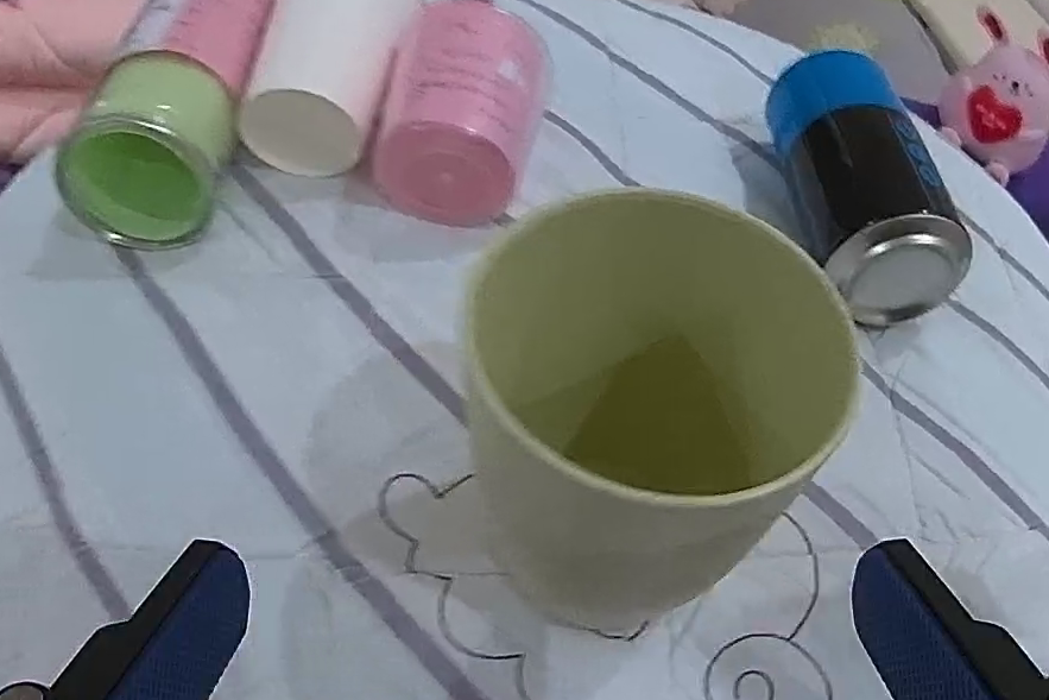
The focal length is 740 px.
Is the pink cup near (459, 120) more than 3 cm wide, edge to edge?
Yes
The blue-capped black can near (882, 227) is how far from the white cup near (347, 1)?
~23 cm
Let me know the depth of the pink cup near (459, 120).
~25 cm
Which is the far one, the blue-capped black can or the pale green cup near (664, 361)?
The blue-capped black can
